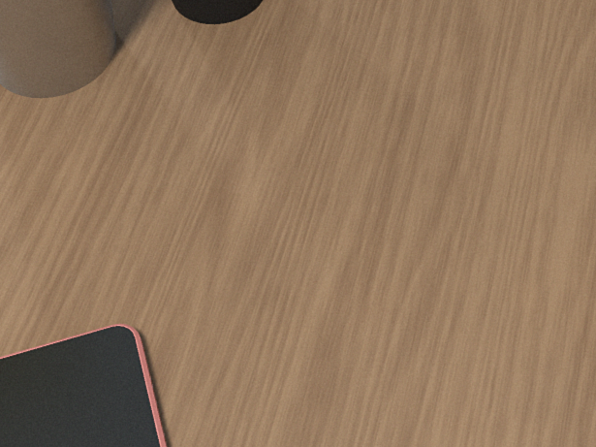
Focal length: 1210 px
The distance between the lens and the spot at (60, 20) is 0.539m.
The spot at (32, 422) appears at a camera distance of 0.471m.
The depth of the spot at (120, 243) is 0.528m.
